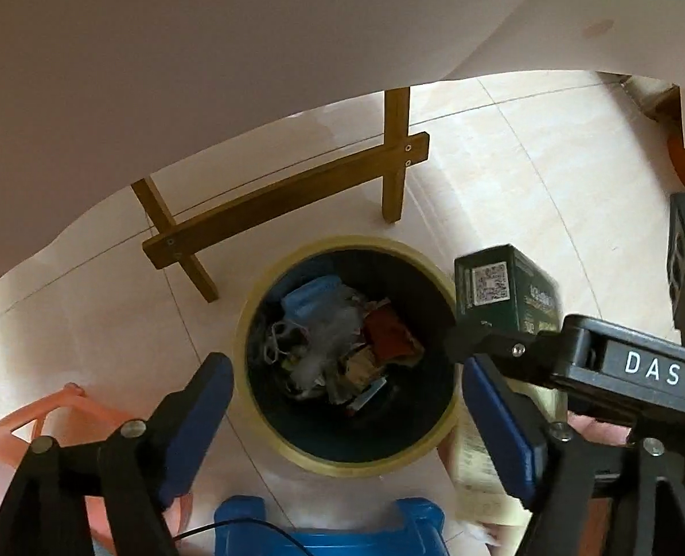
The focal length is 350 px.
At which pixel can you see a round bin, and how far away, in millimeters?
[253, 309], 310 millimeters

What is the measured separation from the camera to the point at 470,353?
12.8cm

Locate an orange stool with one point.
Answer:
(57, 422)

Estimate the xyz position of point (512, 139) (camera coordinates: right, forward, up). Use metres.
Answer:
(0.376, 0.676, 0.305)

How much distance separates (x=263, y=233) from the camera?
57.2 cm

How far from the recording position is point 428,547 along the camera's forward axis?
377 mm

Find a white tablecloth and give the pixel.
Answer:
[229, 22]

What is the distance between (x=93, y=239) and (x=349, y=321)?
1.591ft

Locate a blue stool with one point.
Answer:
[334, 549]

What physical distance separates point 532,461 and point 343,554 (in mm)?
430

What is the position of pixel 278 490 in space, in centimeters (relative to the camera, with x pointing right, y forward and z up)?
(-10.7, 50.8, -35.7)

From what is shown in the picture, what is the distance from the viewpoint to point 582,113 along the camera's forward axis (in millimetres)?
740

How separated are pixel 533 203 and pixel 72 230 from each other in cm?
92.5

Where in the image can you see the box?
(506, 289)

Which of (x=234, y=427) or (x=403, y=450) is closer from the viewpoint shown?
(x=403, y=450)

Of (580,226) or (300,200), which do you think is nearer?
(300,200)

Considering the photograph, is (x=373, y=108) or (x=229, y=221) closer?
(x=229, y=221)

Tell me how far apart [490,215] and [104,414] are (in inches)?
30.27

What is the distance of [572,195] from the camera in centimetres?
68.0

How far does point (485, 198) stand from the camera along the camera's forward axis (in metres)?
0.639

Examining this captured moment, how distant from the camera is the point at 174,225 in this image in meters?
0.392

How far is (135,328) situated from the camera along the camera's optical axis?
0.517 m
